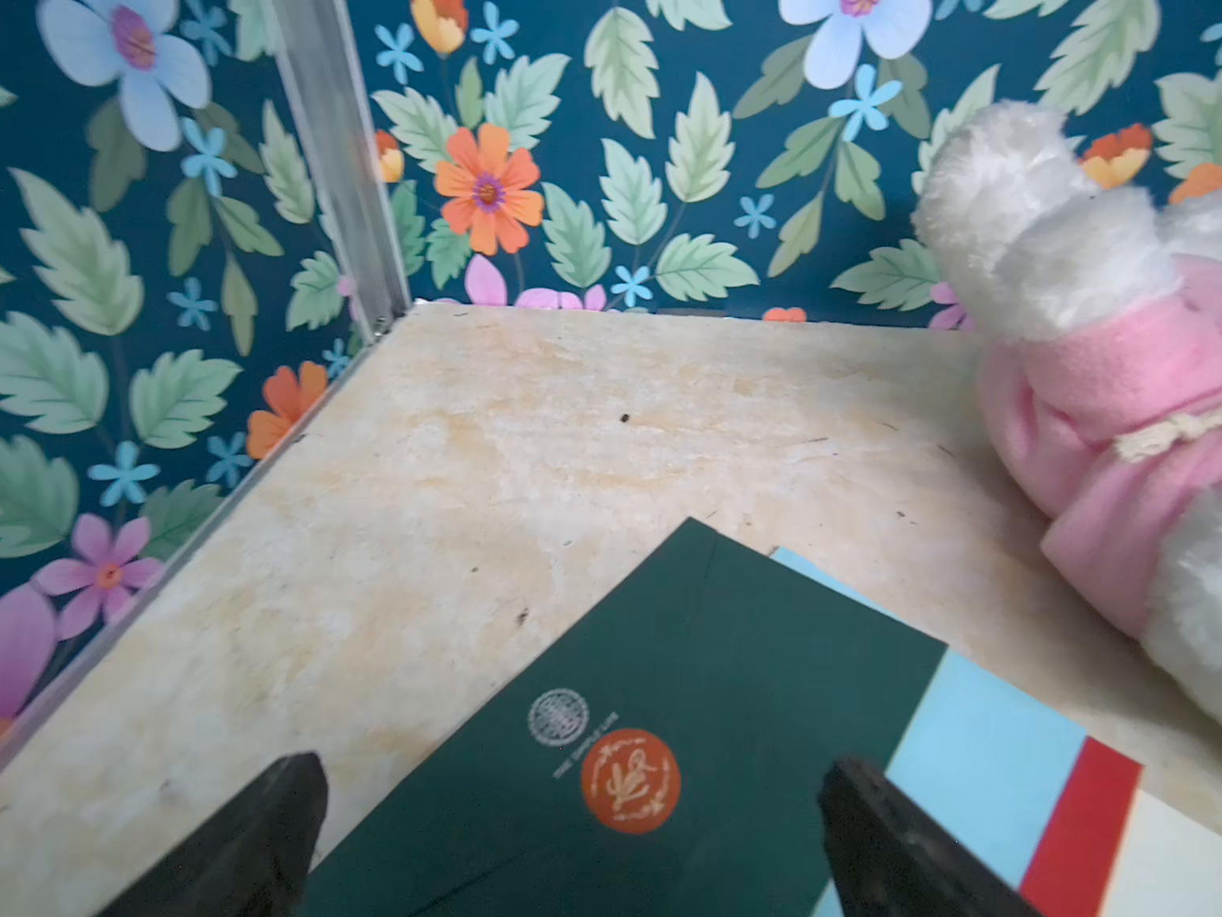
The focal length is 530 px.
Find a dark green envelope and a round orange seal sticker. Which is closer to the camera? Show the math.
Dark green envelope: at (722, 654), depth ≈ 20.6 cm
Round orange seal sticker: at (632, 778), depth ≈ 17.6 cm
Depths: 17.6 < 20.6
Closer to the camera: round orange seal sticker
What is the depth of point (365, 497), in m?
0.283
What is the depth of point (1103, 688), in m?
0.188
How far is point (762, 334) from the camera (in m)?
0.403
